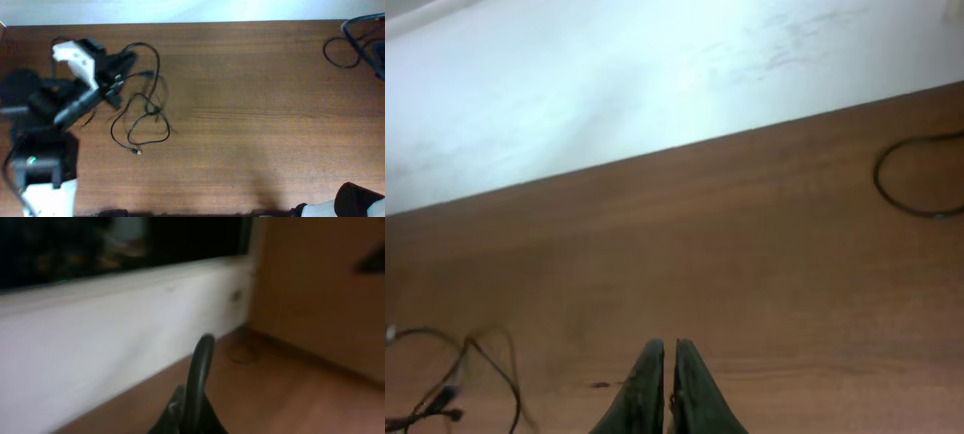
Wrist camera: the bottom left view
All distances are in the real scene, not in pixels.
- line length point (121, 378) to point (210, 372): 0.344 metres
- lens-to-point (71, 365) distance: 0.527 metres
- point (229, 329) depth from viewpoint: 1.063 metres
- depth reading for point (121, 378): 0.665 metres
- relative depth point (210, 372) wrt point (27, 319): 0.382 metres
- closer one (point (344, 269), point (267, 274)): point (344, 269)
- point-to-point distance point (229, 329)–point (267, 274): 0.349 metres
